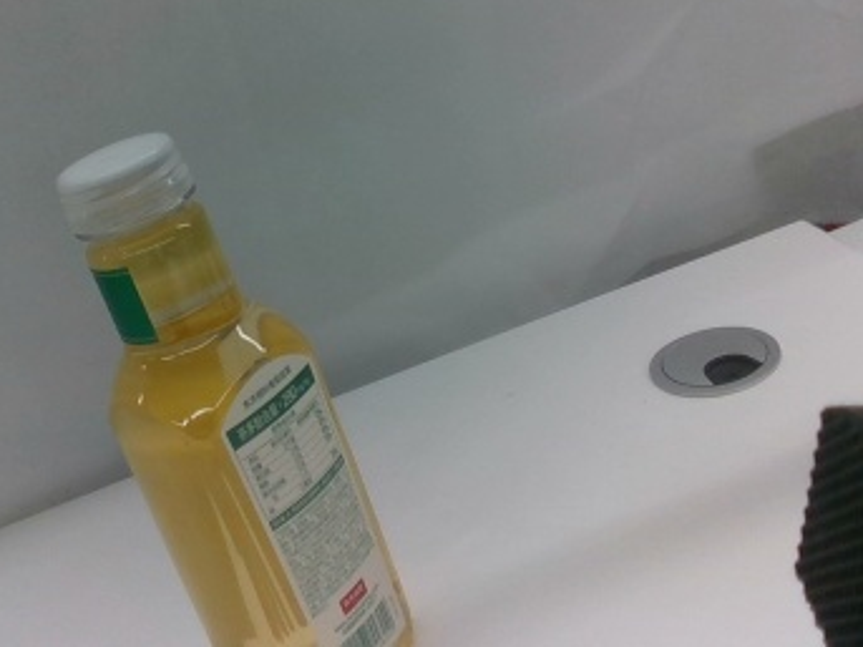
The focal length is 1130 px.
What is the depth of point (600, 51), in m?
0.61
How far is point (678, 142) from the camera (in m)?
0.64
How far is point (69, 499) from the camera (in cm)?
61.3
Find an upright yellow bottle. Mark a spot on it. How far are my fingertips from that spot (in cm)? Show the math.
Where the fingertips would meet: pixel (355, 506), depth ~ 11.9 cm
Upright yellow bottle: pixel (240, 459), depth ~ 34.7 cm
Forward = object depth - fingertip depth = 34.7 - 11.9 = 22.8 cm
Right of the fingertips ~ -2.1 cm
Down from the fingertips ~ 4.7 cm
Distance = sqrt(forward**2 + right**2 + down**2) = sqrt(22.8**2 + (-2.1)**2 + 4.7**2) = 23.4 cm
